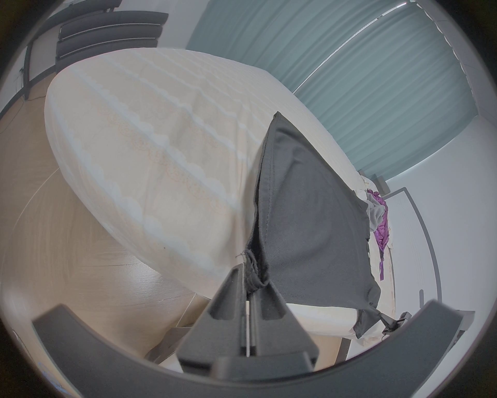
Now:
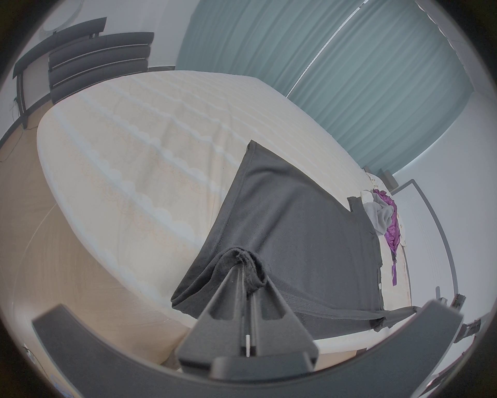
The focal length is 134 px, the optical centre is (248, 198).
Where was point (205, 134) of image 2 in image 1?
[229, 110]
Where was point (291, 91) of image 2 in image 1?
[297, 89]
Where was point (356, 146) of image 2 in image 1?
[354, 149]
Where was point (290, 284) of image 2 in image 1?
[304, 251]
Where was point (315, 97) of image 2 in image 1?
[320, 97]
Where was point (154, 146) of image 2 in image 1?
[185, 110]
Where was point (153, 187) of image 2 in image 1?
[186, 144]
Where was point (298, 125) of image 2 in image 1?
[304, 120]
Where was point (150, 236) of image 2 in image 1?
[184, 188]
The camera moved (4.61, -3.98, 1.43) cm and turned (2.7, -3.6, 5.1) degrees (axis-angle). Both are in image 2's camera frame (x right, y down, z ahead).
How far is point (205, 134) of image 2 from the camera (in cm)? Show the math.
In image 1: (229, 110)
Lens distortion: too large to triangulate
Depth by eye ≈ 24.1 cm
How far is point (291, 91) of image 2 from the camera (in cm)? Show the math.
In image 1: (297, 89)
Lens distortion: too large to triangulate
Depth by eye ≈ 118.8 cm
